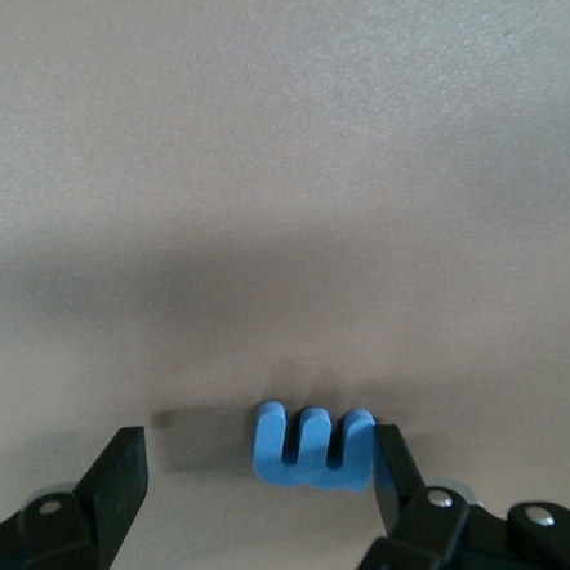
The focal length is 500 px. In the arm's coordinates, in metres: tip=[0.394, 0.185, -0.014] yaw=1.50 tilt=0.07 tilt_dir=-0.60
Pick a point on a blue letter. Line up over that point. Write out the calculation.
Blue letter: at (314, 446)
Spot straight below the gripper: (258, 444)
Gap right in the image ≈ 0.018 m
Gap up in the image ≈ 0.008 m
Image right, in the arm's axes = (cos(yaw), sin(yaw)) = (cos(1.50), sin(1.50)) = (0.071, 0.997)
Image up, in the arm's axes = (-sin(yaw), cos(yaw)) = (-0.997, 0.071)
Move = gap right × image right + gap up × image up = 0.018 × (0.071, 0.997) + 0.008 × (-0.997, 0.071) = (-0.007, 0.019) m
New position = tip + move = (0.394, 0.185) + (-0.007, 0.019) = (0.387, 0.204) m
Length of the move = √((-0.007)² + 0.019²) = 0.02025 m
Already lined up (within 0.02 m)? 0.02025 ≥ 0.02, so no
